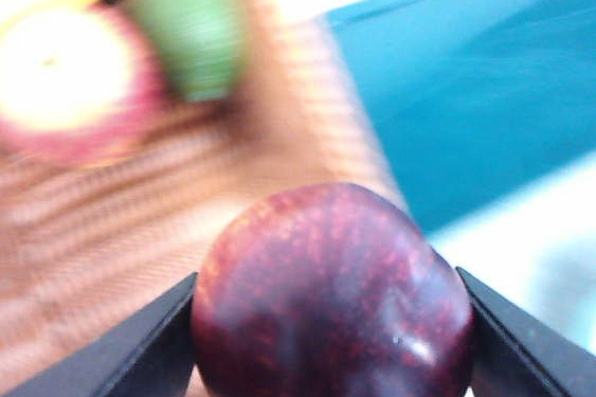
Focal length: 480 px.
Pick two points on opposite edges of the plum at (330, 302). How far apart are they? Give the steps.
Physical size ≈ 5.7 cm
Edge pixels: (192, 302), (469, 302)
Apparent size = 469 − 192 = 277 px
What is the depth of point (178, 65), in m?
0.238
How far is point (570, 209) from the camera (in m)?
0.323
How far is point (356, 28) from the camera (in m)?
0.319
